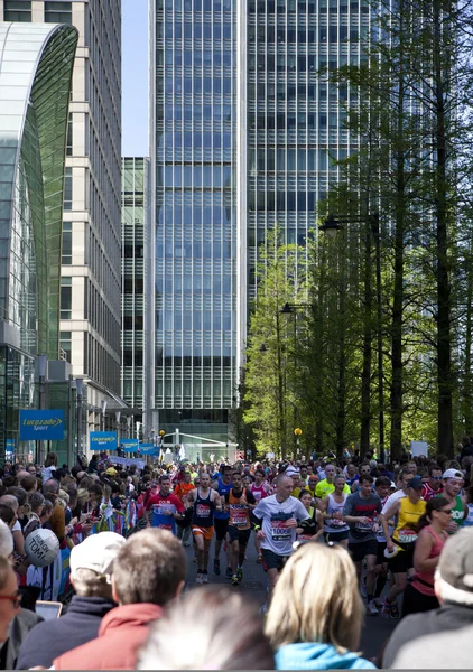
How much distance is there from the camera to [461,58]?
24.5 meters

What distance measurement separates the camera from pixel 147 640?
297 centimetres

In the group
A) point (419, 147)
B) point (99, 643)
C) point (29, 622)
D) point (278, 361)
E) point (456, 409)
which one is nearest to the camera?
point (99, 643)

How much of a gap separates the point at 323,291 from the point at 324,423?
11017 millimetres

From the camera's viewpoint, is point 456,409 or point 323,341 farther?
point 323,341

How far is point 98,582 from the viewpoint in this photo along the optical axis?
5.13 meters

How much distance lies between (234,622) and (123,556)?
1587 millimetres

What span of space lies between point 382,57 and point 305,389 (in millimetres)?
20379

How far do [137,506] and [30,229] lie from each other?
2459 centimetres

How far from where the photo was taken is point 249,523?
20.2m

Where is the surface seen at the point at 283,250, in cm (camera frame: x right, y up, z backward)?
(259, 478, -6806)

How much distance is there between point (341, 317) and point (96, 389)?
4122 centimetres

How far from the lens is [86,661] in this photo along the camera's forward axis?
3961 mm

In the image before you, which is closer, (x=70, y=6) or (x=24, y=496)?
(x=24, y=496)

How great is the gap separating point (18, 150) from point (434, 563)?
37.4 metres

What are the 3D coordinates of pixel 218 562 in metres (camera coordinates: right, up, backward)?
(-0.32, -3.97, -21.36)

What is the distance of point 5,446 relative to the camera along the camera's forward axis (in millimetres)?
38062

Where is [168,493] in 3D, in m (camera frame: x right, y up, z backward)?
(-1.20, -2.78, -21.56)

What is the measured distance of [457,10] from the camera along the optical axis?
22.4 metres

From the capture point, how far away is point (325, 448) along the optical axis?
61844 mm

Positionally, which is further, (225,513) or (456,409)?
(456,409)

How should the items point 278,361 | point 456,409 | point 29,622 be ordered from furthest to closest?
point 278,361 > point 456,409 > point 29,622

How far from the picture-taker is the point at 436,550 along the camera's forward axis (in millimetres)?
9664
